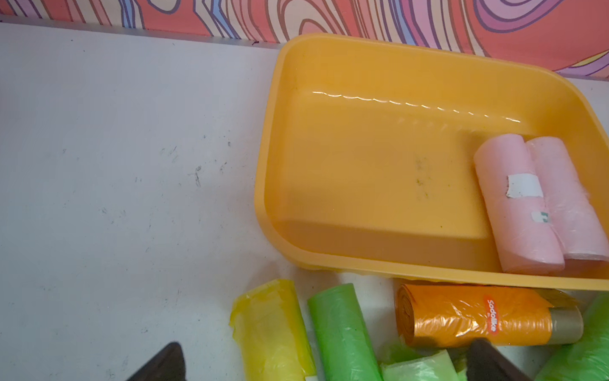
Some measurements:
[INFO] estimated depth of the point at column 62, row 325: 23.3 cm.
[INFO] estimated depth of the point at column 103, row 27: 42.6 cm.
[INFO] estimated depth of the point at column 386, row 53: 32.9 cm.
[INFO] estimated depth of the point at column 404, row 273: 19.7 cm.
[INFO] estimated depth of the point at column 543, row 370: 21.8 cm.
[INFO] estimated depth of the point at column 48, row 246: 26.1 cm.
